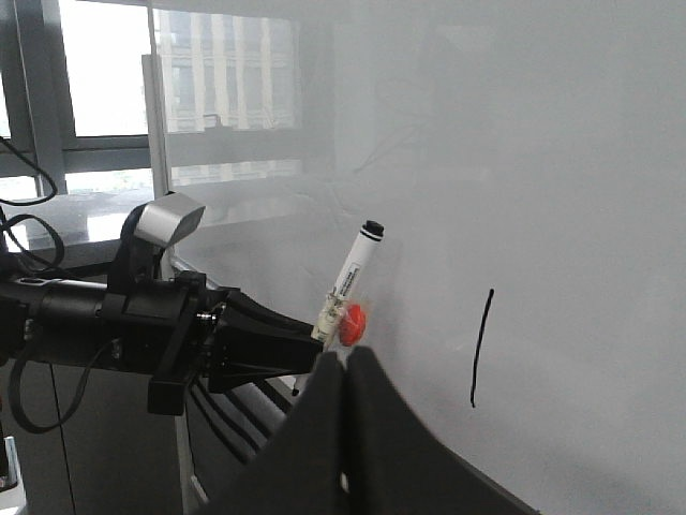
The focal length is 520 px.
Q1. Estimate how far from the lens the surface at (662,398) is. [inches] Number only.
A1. 9.2

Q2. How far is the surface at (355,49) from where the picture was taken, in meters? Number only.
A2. 0.374

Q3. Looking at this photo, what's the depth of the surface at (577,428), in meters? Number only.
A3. 0.273

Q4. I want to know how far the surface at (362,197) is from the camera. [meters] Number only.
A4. 0.391

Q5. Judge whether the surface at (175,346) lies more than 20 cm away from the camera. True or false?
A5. true

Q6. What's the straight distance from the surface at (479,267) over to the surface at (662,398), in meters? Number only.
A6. 0.110

